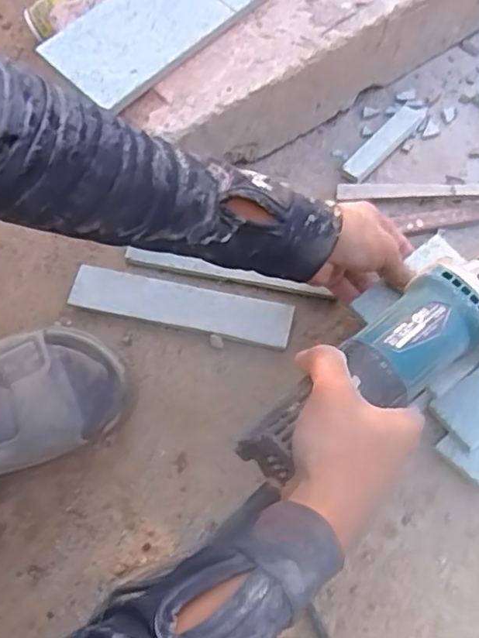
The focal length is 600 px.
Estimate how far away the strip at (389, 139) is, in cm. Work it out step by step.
Edges: (350, 179), (424, 107)
Real size ≈ 10.3 cm
Apparent size = sqrt((424 - 350)^2 + (179 - 107)^2) = 103 px
Depth = focal length * real size / apparent size = 600 * 10.3 / 103 = 60.0 cm
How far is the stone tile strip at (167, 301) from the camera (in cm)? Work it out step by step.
Edges: (72, 285), (291, 328)
Real size ≈ 19.8 cm
Apparent size = sqrt((291 - 72)^2 + (328 - 285)^2) = 223 px
Depth = focal length * real size / apparent size = 600 * 19.8 / 223 = 53.3 cm
